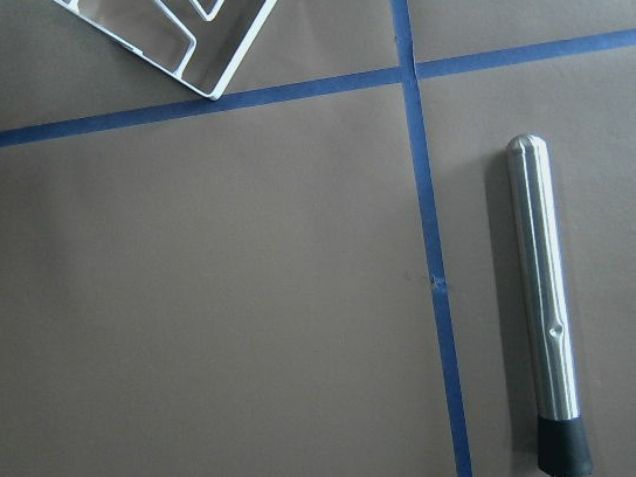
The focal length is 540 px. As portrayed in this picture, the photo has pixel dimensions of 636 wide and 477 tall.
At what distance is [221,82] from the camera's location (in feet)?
1.11

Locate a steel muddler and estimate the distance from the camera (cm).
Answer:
(546, 316), 32.4 cm

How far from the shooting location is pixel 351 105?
1.112 feet

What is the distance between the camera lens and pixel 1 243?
36.0 cm

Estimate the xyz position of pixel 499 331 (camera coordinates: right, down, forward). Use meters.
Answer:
(0.116, 0.059, 0.346)

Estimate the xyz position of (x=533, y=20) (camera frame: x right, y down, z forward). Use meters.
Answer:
(0.132, -0.134, 0.327)

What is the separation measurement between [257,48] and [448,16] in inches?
4.71

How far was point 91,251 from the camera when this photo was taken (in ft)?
1.17

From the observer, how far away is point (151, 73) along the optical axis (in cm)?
34.4

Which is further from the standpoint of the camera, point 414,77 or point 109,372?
point 109,372

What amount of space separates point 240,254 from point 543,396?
8.18 inches

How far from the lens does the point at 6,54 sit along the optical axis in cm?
34.9

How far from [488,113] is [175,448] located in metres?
0.30

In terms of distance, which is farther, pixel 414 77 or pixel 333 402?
pixel 333 402

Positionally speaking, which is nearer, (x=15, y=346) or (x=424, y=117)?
(x=424, y=117)

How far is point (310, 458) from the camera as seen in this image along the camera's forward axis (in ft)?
1.19

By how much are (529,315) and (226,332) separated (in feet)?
0.63

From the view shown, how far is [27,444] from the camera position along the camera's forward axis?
37.2 cm
